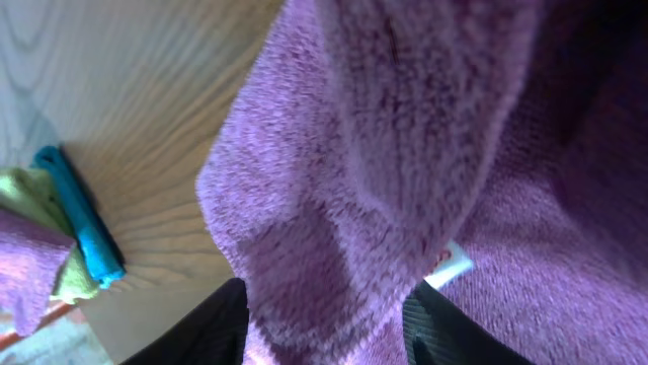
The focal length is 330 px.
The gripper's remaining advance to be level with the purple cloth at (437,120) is 1 cm.
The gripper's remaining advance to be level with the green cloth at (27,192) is 20 cm.
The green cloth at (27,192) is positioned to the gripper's left.
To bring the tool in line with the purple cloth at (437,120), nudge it right.
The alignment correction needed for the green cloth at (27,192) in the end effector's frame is 27 cm to the left and 6 cm down.
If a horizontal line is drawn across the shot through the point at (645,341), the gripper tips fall above it.
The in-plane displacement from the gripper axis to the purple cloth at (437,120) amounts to 3 cm to the right and 5 cm up.
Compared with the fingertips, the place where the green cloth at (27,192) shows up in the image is higher.
